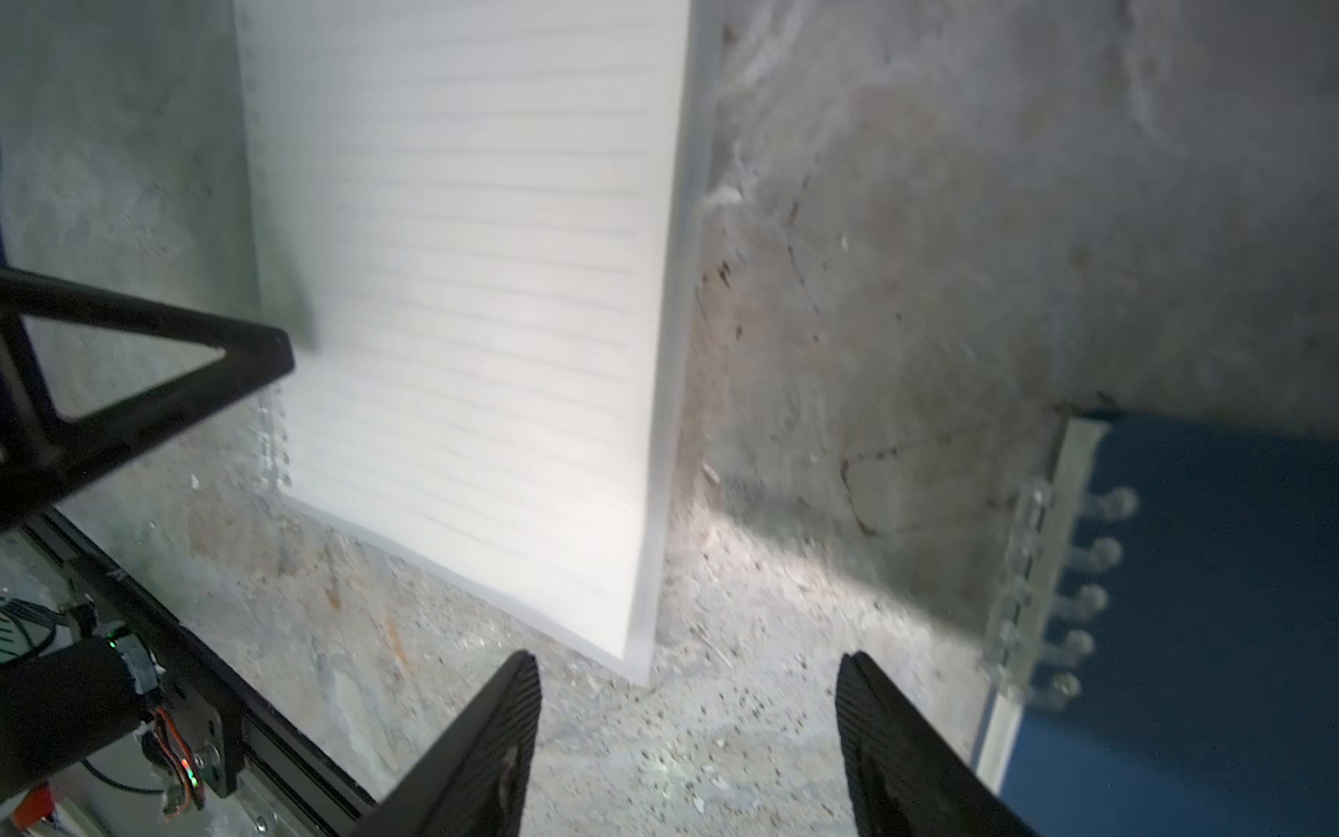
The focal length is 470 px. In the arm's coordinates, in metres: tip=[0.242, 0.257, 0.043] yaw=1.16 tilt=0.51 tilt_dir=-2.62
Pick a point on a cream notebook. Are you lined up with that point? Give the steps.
Cream notebook: at (476, 146)
Spot straight below the gripper: (739, 585)
Error right in the image ≈ -0.081 m
Error up in the image ≈ 0.114 m
Image right, in the arm's axes = (cos(yaw), sin(yaw)) = (cos(1.16), sin(1.16)) = (0.399, 0.917)
Image up, in the arm's axes = (-sin(yaw), cos(yaw)) = (-0.917, 0.399)
Move = error right × image right + error up × image up = -0.081 × (0.399, 0.917) + 0.114 × (-0.917, 0.399) = (-0.137, -0.029) m
New position = tip + move = (0.242, 0.257) + (-0.137, -0.029) = (0.105, 0.228) m
Length of the move = √((-0.137)² + (-0.029)²) = 0.140 m
Lined up (within 0.02 m)? 0.140 ≥ 0.02, so no
